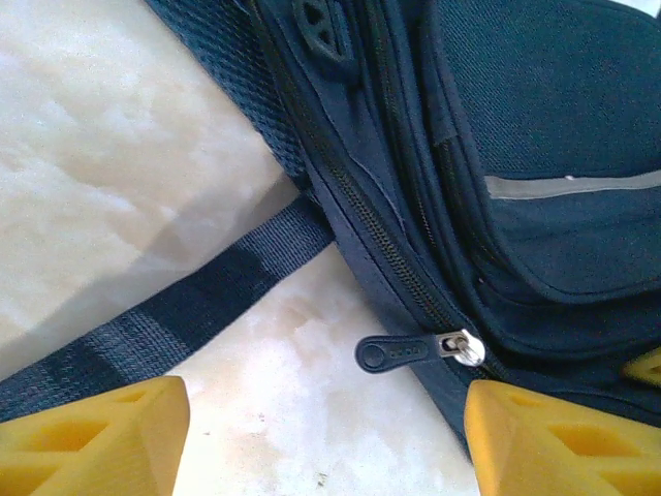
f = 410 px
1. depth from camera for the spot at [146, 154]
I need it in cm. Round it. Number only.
15
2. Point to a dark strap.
[155, 319]
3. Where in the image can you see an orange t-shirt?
No orange t-shirt visible.
